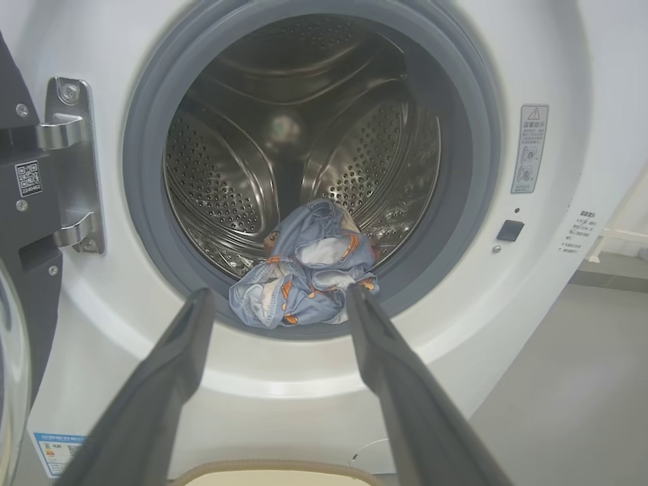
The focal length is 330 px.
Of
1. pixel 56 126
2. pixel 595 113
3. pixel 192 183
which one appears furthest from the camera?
pixel 192 183

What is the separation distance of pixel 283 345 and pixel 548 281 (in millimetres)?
287

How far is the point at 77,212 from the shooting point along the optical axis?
0.233 m

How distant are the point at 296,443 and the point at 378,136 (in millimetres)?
500

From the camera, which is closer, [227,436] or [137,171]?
[137,171]

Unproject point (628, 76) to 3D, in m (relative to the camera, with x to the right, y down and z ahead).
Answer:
(0.238, -0.130, 0.268)

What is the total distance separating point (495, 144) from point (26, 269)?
36.4cm

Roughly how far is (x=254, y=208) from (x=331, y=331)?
326mm

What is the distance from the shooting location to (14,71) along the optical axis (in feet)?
0.485

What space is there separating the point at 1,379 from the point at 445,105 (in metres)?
0.333

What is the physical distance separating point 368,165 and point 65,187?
1.640 ft

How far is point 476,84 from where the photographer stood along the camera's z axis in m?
0.261

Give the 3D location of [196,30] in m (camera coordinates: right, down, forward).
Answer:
(-0.082, -0.139, 0.202)

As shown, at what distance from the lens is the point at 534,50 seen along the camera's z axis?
0.848 feet

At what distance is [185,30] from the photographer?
19.9 centimetres

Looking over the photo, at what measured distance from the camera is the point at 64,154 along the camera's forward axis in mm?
211

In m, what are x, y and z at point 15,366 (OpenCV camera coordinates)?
(-0.112, 0.045, 0.107)

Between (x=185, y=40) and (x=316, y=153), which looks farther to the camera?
(x=316, y=153)

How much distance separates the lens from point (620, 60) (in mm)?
260

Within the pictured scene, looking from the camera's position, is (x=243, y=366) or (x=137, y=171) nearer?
(x=137, y=171)

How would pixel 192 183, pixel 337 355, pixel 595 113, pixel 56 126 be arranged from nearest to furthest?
pixel 56 126
pixel 595 113
pixel 337 355
pixel 192 183

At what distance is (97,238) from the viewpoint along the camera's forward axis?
0.832 feet

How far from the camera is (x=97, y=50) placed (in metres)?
0.194
